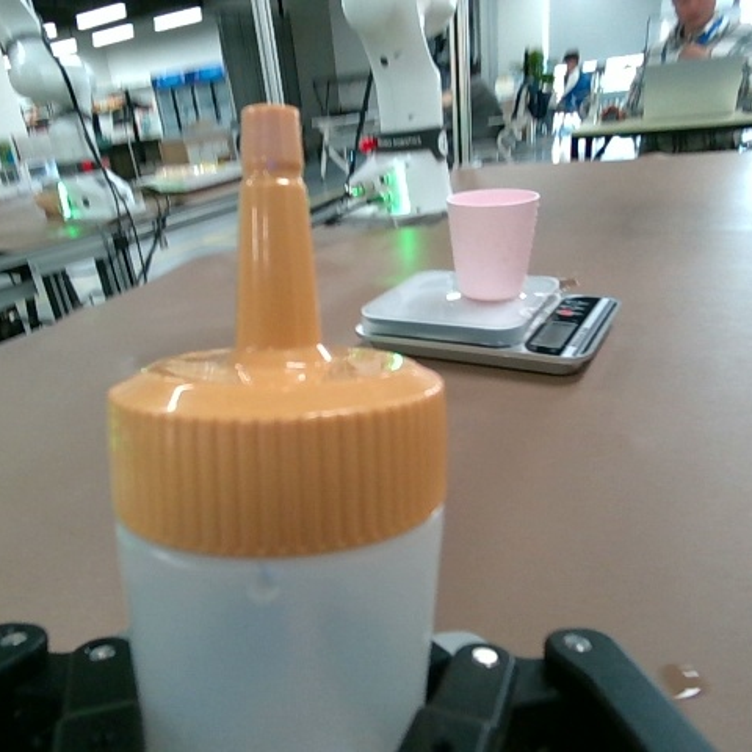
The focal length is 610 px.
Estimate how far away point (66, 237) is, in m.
1.41
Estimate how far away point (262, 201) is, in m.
0.09
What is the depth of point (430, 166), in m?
1.04
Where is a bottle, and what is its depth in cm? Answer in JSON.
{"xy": [276, 531], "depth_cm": 7.1}
